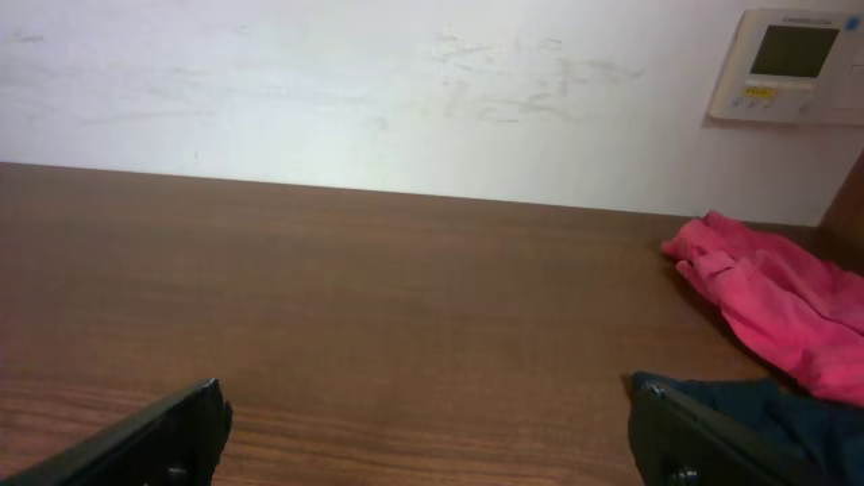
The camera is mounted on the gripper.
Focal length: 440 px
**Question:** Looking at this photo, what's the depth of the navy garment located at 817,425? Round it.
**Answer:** 0.29 metres

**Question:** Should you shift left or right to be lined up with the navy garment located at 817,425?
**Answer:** right

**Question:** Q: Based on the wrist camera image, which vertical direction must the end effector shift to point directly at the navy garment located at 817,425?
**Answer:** down

